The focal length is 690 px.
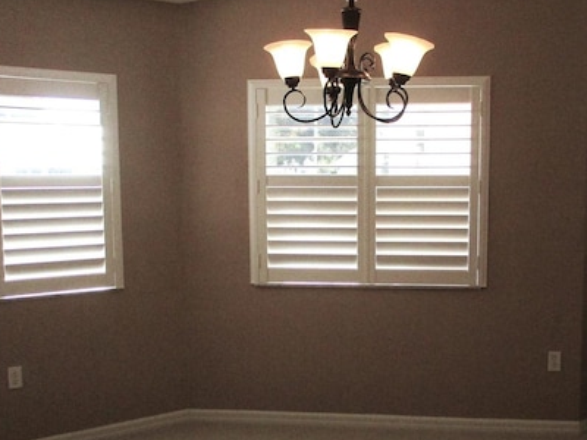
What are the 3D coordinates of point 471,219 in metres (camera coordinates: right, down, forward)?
(1.00, -0.01, 3.81)

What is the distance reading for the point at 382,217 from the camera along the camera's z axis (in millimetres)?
3913

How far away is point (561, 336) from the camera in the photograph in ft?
12.3

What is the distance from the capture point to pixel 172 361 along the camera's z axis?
14.1 ft

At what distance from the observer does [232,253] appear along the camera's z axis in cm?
418

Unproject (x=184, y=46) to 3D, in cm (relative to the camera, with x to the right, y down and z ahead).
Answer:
(-64, -103, 424)

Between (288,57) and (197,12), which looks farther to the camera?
(197,12)

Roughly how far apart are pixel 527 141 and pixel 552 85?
1.06ft

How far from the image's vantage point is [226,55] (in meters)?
4.14

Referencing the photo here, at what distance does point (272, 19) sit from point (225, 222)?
47.4 inches

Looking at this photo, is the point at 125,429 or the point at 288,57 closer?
the point at 288,57

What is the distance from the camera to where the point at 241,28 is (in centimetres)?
410

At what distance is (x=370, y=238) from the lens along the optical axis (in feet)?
12.9

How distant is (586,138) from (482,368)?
1410 millimetres

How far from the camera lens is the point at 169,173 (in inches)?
167

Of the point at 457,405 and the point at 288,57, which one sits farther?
the point at 457,405

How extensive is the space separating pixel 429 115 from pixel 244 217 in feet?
4.06

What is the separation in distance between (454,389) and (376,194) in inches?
48.2

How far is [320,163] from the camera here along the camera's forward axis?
13.0 feet

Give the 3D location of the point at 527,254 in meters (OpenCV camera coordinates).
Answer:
(1.31, 0.19, 3.75)

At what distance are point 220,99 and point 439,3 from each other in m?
1.37
